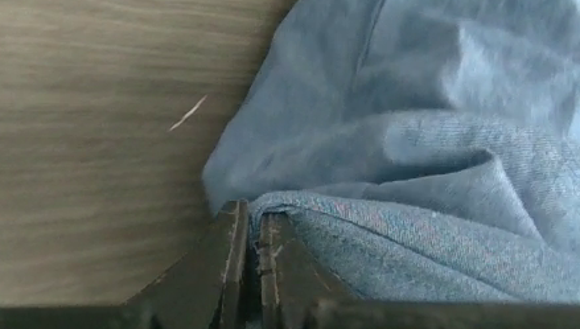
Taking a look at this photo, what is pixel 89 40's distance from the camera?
0.234 meters

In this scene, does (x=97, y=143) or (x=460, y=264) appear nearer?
(x=460, y=264)

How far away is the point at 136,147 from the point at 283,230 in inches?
5.87

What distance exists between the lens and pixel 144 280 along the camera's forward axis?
0.262 m

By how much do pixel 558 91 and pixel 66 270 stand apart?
0.711ft

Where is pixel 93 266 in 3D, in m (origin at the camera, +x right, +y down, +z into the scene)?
(-0.086, 0.044, 0.244)

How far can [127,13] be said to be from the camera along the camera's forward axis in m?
0.244

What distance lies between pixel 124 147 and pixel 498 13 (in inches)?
6.84

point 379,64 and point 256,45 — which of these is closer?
point 379,64

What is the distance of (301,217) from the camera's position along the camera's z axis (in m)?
0.163

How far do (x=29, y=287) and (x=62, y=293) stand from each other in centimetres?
1.5

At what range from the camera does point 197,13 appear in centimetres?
26.9

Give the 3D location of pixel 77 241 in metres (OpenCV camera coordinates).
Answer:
(-0.091, 0.033, 0.238)

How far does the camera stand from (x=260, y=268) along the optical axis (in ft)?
0.330

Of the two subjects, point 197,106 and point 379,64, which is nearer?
point 379,64

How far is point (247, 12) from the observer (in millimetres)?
289

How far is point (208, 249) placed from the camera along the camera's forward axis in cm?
10.9

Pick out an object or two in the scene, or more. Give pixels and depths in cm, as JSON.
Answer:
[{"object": "pillowcase", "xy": [493, 94], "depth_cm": 22.9}]
